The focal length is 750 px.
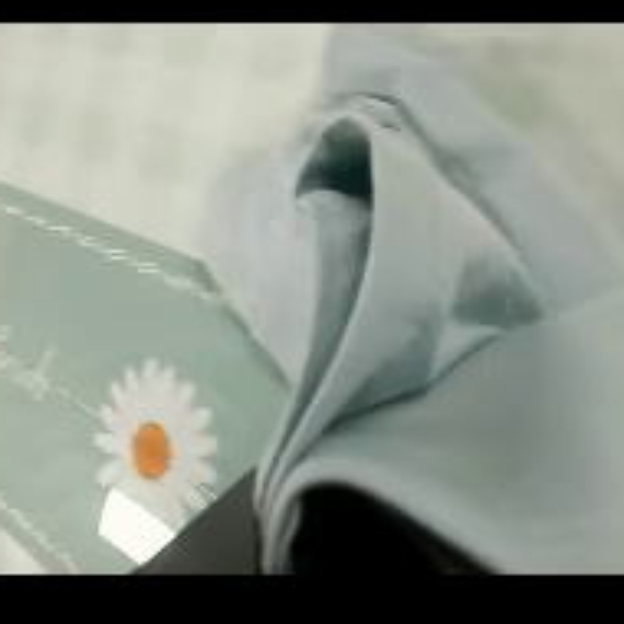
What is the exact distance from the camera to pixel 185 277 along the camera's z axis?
49.9 cm

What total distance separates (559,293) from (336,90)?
17.4cm

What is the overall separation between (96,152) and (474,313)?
0.345 meters

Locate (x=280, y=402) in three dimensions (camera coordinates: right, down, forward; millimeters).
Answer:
(-18, 53, 439)

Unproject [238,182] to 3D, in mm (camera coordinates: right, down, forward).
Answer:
(-47, -82, 476)

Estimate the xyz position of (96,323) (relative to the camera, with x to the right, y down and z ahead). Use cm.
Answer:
(-16.0, 0.8, 55.2)

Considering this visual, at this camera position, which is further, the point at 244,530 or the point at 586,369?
the point at 586,369

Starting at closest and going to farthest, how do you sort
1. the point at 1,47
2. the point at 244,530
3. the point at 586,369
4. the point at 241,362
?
the point at 244,530 < the point at 586,369 < the point at 241,362 < the point at 1,47

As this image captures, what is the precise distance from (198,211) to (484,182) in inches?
8.00

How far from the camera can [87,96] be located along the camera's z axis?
0.583 m

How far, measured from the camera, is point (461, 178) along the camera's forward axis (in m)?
0.376

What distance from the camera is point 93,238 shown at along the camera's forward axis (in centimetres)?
56.3

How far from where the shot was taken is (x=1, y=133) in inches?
25.69

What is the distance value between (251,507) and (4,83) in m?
0.607

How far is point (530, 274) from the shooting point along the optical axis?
35.4 centimetres

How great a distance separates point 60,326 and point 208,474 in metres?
0.194

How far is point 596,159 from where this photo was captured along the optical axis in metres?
0.348

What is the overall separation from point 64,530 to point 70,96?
1.109ft

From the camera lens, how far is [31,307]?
0.606 m

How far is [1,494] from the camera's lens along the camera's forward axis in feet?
1.984

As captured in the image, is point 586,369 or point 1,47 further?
point 1,47

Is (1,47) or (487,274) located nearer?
(487,274)

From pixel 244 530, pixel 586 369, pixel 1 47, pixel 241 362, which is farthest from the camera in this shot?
pixel 1 47
